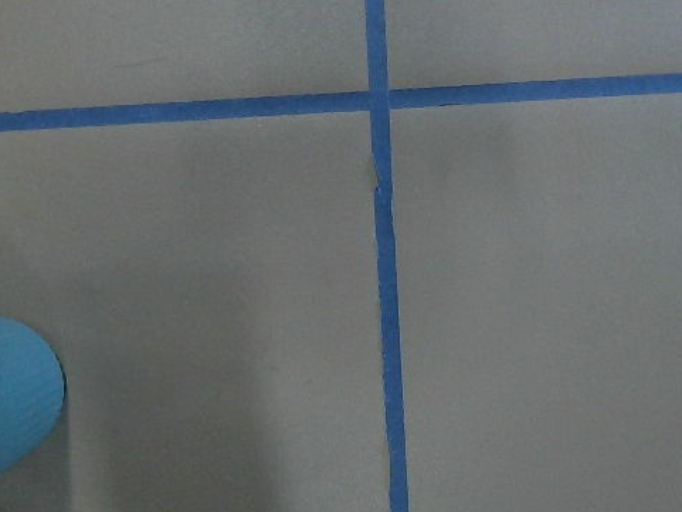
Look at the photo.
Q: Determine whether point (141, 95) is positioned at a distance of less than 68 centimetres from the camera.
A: Yep
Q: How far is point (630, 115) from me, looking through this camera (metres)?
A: 0.341 metres
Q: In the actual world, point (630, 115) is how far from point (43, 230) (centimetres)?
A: 31.3 centimetres
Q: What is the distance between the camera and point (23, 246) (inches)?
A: 13.6 inches
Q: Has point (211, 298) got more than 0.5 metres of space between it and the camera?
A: Nope
